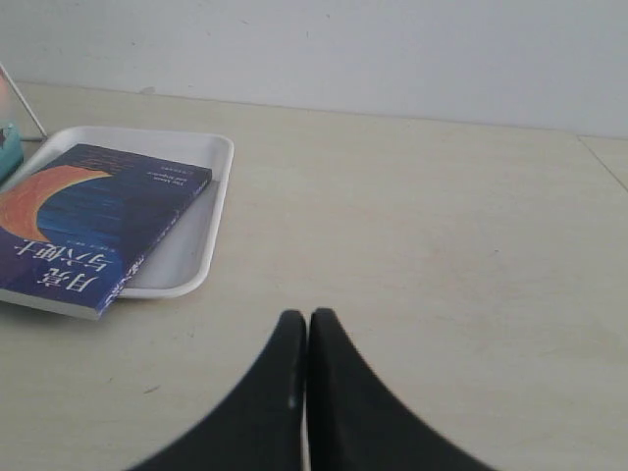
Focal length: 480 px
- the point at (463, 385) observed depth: 32.2 centimetres
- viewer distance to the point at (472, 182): 54.6 centimetres
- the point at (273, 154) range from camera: 56.0 centimetres
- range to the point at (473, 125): 67.8 centimetres
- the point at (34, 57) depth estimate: 65.0 centimetres
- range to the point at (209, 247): 40.6 centimetres
